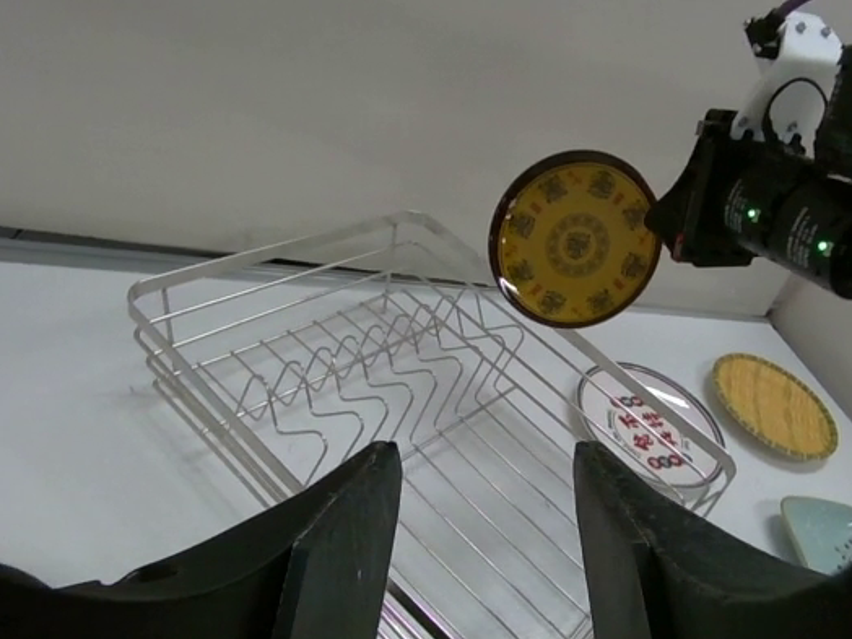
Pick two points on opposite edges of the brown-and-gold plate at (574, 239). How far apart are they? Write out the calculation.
True span: about 14.4 cm
Edges: (574, 150), (574, 326)
Apparent span = 326 - 150 = 176 px
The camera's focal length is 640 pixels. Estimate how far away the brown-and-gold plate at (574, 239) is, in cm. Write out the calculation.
Depth = focal length * true span / apparent span = 640 * 14.4 / 176 = 52.4 cm
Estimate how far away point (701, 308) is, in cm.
98.4
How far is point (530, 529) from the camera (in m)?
0.548
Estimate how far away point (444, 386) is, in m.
0.641
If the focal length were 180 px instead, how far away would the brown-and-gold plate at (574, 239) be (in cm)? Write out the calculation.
Depth = focal length * true span / apparent span = 180 * 14.4 / 176 = 14.7 cm
